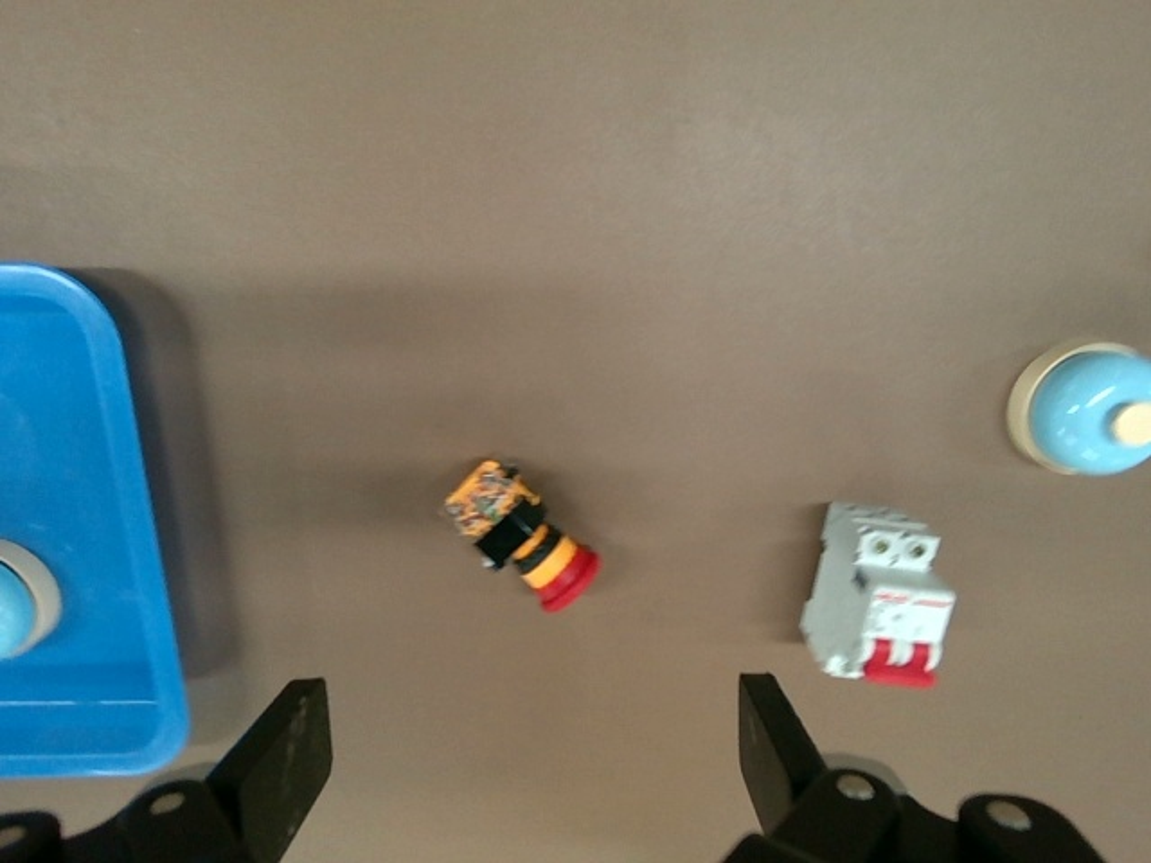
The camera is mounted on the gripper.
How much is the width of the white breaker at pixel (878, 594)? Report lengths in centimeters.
6.7cm

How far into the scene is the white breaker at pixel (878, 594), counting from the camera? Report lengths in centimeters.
30.1cm

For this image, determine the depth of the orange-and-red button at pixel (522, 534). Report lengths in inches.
12.9in

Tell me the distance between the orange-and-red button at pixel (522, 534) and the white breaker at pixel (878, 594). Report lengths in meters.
0.161m

